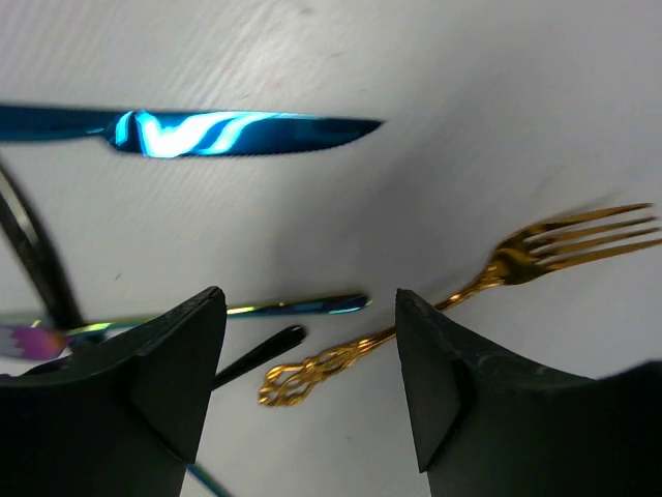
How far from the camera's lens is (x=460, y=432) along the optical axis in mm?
76

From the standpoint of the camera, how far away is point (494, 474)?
0.067m

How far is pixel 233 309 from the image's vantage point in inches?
8.11

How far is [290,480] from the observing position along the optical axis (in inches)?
9.64

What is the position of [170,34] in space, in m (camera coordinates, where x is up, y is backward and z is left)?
(0.089, -0.164, 0.063)

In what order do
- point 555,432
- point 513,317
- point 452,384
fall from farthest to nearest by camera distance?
point 513,317, point 452,384, point 555,432

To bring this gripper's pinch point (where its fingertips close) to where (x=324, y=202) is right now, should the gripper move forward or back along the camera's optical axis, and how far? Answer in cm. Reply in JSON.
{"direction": "forward", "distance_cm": 3.7}

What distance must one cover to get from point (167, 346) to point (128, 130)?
0.121m

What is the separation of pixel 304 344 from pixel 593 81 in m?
0.177

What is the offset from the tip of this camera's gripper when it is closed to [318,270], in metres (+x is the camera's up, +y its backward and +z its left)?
(0.008, -0.049, -0.003)

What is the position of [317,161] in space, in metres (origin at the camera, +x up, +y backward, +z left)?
(0.041, -0.181, 0.003)

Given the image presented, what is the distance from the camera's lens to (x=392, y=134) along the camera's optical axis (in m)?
0.176

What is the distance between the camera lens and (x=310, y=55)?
16.6 centimetres

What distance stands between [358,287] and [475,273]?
5.7 cm

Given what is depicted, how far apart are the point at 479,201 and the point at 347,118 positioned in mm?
71

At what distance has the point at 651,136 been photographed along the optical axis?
0.574 ft

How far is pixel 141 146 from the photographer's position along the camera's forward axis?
0.588 ft

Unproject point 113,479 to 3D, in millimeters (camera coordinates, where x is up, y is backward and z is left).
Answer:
(-43, -76, 40)

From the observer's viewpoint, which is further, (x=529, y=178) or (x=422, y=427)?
(x=529, y=178)

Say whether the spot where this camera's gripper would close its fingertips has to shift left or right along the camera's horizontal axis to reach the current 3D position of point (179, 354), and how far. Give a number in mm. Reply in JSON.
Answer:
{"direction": "left", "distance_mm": 31}

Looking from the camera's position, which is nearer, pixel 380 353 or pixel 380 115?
pixel 380 115

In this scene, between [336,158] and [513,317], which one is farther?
[513,317]

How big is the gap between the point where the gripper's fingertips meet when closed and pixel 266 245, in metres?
0.054

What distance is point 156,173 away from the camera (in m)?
0.183

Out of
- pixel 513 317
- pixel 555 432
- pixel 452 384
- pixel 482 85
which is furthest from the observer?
pixel 513 317

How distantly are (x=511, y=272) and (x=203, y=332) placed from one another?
0.486ft
